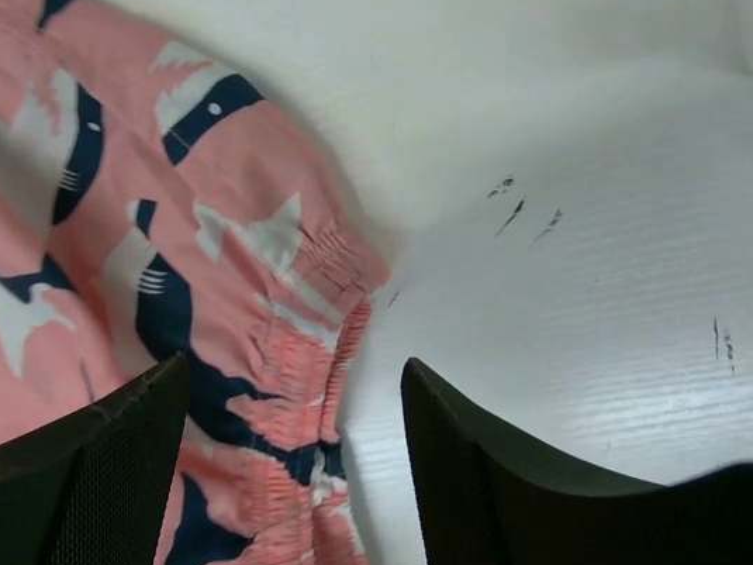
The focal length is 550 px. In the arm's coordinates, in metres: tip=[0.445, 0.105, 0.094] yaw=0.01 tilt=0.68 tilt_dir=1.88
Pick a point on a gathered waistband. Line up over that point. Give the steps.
Gathered waistband: pixel (306, 303)
Going straight down, the gripper lands at: (330, 324)
Offset right in the image ≈ -0.008 m
Offset up in the image ≈ 0.007 m
Image right, in the arm's axes = (cos(yaw), sin(yaw)) = (cos(0.01), sin(0.01)) = (1.000, 0.010)
Image up, in the arm's axes = (-sin(yaw), cos(yaw)) = (-0.010, 1.000)
Move = offset right × image right + offset up × image up = -0.008 × (1.000, 0.010) + 0.007 × (-0.010, 1.000) = (-0.008, 0.007) m
Target = tip + move = (0.445, 0.105) + (-0.008, 0.007) = (0.437, 0.112) m
Length of the move = √((-0.008)² + 0.007²) = 0.011 m
Lined up to begin with (within 0.02 m)? 0.011 < 0.02, so yes
